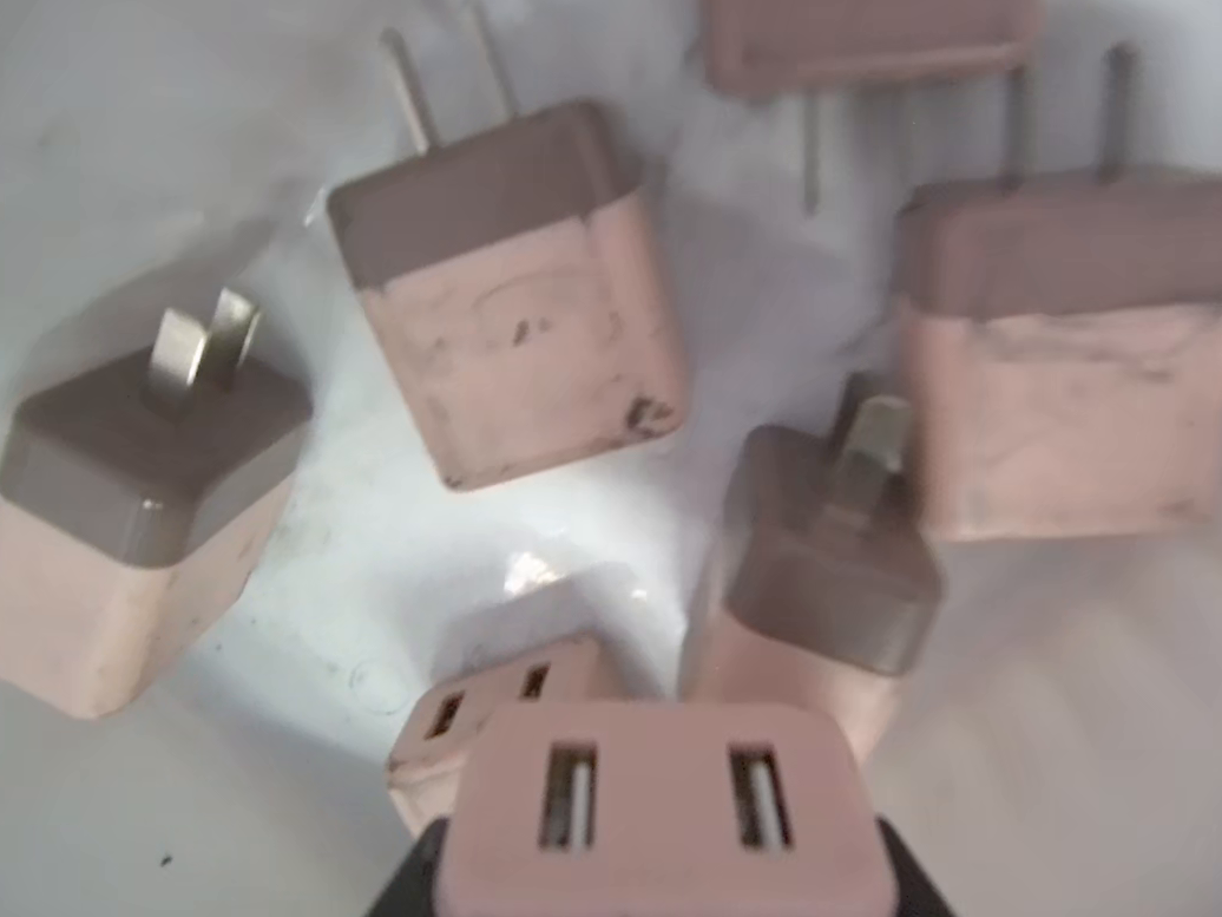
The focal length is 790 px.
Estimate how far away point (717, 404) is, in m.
0.137
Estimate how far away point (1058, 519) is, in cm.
11.3
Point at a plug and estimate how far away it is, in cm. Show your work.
Pixel: (665, 882)
Edge pixels: (441, 867), (891, 867)
Size in pixels = 891 - 441 = 450 px
Real size: about 4.0 cm
Depth = focal length * real size / size in pixels = 790 * 4.0 / 450 = 7.0 cm
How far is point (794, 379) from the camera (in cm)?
13.4
